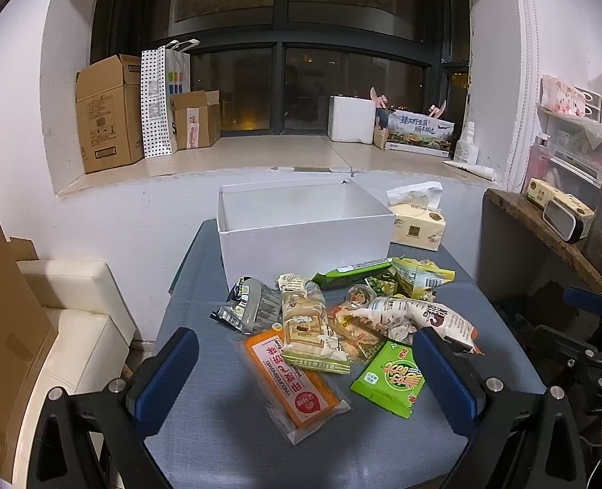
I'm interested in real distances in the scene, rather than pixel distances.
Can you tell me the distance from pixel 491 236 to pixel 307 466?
936 mm

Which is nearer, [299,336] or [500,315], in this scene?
[299,336]

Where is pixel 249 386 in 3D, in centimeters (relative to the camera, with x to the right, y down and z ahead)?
(-6.3, 17.1, 27.7)

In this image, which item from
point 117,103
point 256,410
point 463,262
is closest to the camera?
point 256,410

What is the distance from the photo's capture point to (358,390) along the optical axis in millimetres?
268

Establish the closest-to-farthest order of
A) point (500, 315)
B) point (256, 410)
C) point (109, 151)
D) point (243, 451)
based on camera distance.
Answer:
point (243, 451), point (256, 410), point (109, 151), point (500, 315)

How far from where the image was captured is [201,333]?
0.34 m

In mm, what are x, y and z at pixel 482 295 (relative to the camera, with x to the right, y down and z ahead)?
(357, 98, 414)

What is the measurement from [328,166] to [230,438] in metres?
0.59

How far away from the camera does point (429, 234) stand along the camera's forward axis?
0.52 m

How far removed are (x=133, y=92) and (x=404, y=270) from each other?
929mm

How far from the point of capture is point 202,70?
34.80 inches

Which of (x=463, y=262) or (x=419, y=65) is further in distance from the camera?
(x=419, y=65)

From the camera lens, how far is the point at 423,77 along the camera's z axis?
3.133 feet

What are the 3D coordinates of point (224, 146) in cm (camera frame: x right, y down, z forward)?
(-27.0, -34.8, 84.7)

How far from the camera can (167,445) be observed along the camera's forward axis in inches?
7.69

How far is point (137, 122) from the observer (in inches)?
27.07

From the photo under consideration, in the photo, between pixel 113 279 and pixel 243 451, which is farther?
pixel 113 279

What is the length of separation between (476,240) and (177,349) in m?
0.96

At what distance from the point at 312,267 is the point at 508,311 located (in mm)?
1218

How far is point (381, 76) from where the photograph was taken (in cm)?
96.3

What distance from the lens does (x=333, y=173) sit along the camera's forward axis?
0.62 metres

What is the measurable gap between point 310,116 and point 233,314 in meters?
0.99
